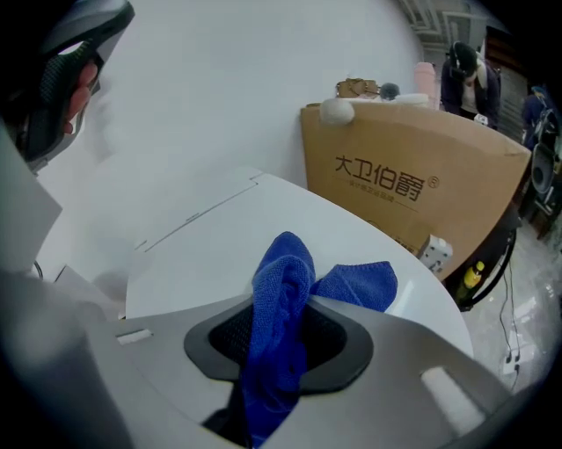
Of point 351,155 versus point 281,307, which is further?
point 351,155

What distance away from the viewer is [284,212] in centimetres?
22.1

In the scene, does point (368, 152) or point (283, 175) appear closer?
point (368, 152)

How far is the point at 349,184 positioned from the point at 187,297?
63.1 centimetres

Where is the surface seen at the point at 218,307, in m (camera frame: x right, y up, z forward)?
(-0.039, -0.052, 0.071)

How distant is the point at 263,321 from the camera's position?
0.076m

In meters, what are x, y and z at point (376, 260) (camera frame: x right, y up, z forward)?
(0.108, -0.041, 0.128)

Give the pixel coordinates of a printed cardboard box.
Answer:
(412, 189)

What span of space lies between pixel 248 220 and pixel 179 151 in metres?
0.471

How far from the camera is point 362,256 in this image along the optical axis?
5.38 inches

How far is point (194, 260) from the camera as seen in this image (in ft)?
0.600

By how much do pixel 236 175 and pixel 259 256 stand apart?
0.322 metres

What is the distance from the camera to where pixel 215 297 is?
0.137m

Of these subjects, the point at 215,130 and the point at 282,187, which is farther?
the point at 215,130

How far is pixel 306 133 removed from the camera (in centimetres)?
57.6

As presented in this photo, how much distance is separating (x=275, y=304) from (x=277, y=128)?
0.692m

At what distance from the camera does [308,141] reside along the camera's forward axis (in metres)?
0.598

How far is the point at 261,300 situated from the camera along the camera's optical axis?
0.271ft
